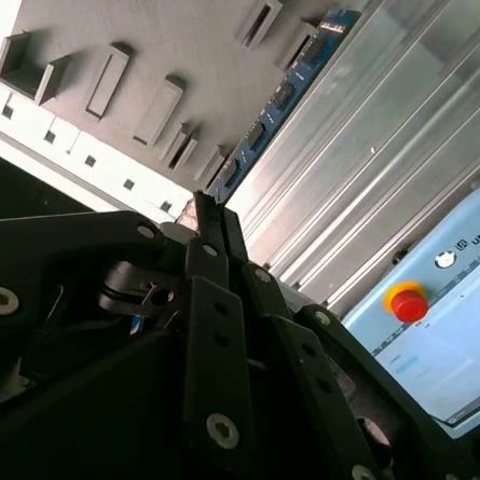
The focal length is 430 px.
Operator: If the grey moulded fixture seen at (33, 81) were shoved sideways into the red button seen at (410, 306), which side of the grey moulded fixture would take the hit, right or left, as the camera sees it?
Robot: right
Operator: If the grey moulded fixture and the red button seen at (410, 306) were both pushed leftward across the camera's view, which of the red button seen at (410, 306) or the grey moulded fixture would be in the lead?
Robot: the grey moulded fixture
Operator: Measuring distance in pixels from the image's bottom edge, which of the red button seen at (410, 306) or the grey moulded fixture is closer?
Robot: the red button
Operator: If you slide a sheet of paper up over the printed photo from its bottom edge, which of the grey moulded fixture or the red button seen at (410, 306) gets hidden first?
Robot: the red button
